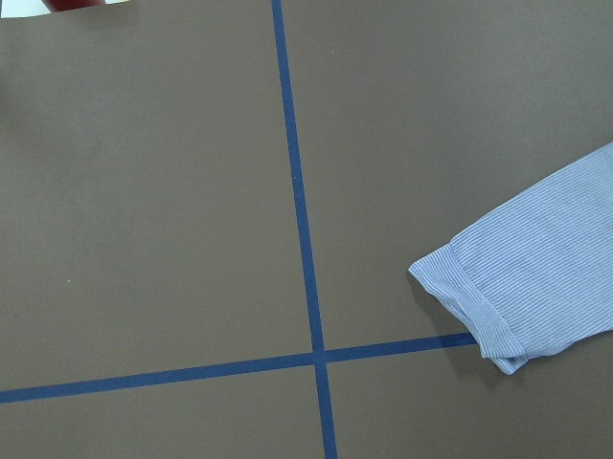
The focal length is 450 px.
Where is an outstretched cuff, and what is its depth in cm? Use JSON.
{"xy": [479, 306], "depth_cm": 36.8}
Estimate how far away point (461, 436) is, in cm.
35.4
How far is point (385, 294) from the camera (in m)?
0.39
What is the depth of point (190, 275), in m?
0.40
